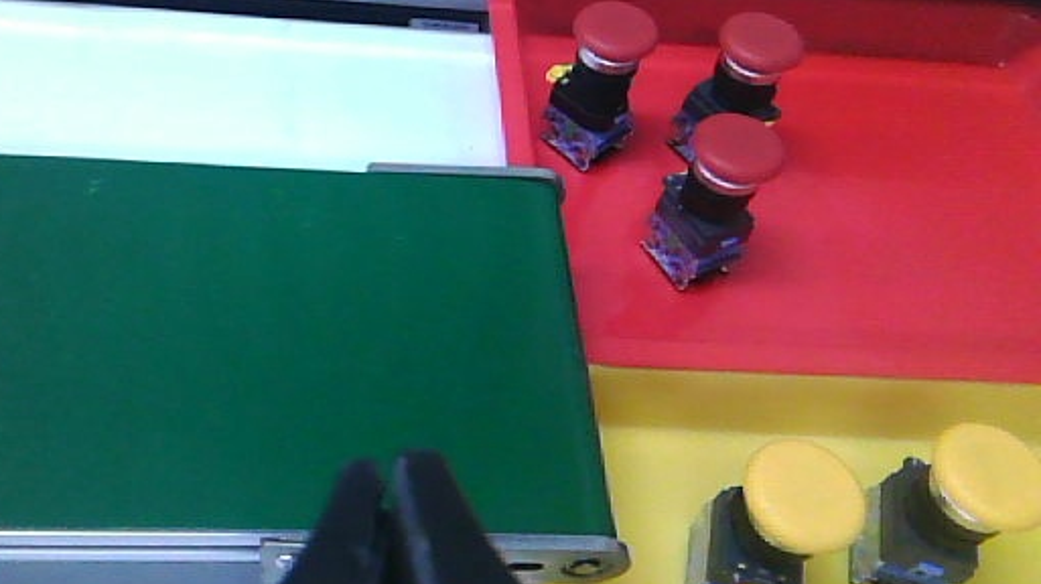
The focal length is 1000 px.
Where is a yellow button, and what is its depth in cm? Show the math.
Location: (804, 497)
Edge pixels: (790, 440), (818, 552)
Span in the image = √((818 − 790)² + (552 − 440)²) = 115 px
Actual span ≈ 3.6 cm
Distance = focal length × actual span / span in the image = 1000 × 3.6 / 115 = 31.3 cm
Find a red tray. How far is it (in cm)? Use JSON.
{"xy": [893, 250], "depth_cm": 48.0}
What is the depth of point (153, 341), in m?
0.34
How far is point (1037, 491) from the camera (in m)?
0.32
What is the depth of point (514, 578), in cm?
8.6
